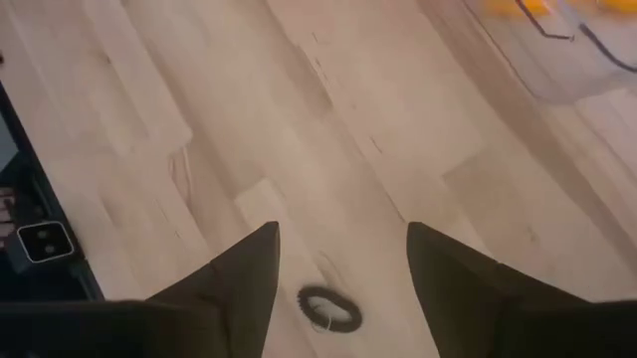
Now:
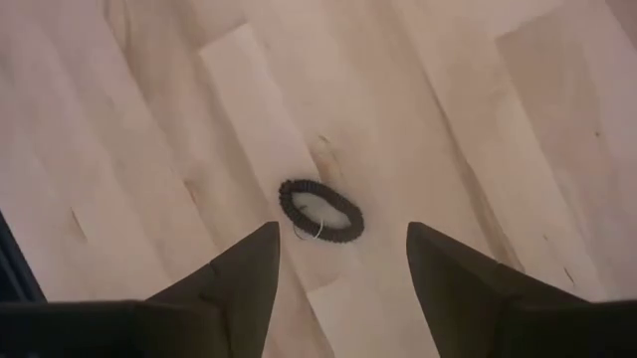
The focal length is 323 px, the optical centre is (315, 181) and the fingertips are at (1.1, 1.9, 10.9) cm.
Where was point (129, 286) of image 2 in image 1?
out of view
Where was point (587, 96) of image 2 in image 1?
[519, 212]
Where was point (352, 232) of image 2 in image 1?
[354, 324]
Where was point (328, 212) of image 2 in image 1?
[334, 310]
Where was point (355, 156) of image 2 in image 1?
[350, 267]
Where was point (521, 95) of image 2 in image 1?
[468, 215]
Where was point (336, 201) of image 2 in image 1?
[339, 301]
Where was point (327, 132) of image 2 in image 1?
[328, 251]
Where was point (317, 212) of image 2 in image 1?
[326, 310]
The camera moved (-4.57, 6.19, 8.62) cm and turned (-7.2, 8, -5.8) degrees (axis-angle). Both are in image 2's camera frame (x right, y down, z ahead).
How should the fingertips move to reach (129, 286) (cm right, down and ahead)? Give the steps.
In image 1: out of view, so can't triangulate
Estimated depth ≈ 27.3 cm
Right of the camera ≈ -15.9 cm
Down from the camera ≈ 9.0 cm
From the fingertips = (right, down, depth) − fingertips = (-15.9, 9.0, 27.3) − (1.1, 1.9, 10.9) = (-17.0, 7.1, 16.4) cm
Is that point where the fingertips would close? no
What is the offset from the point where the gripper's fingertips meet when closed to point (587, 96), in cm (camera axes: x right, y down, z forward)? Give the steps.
In image 1: (519, 212)
Lens distortion: small
With the camera's turn undone = (519, 212) rotated by (7.2, -8, 5.8) degrees = (458, 187)
Disparity in x = 458 − 587 = -129 px
Pixels from centre = 458 − 315 = 143 px
Depth = (focal length × move right − pixels from centre × move ahead) / disparity = (323 × (-4.57) − 143 × 8.62) / (-129) = (-1476.11 − 1232.66) / (-129) = -2708.77 / (-129) = 21.0 cm
Right of the camera ≈ 18.0 cm
Down from the camera ≈ -5.6 cm
From the fingertips = (right, down, depth) − fingertips = (18.0, -5.6, 21.0) − (1.1, 1.9, 10.9) = (16.9, -7.5, 10.1) cm
Is that point where the fingertips would close? no
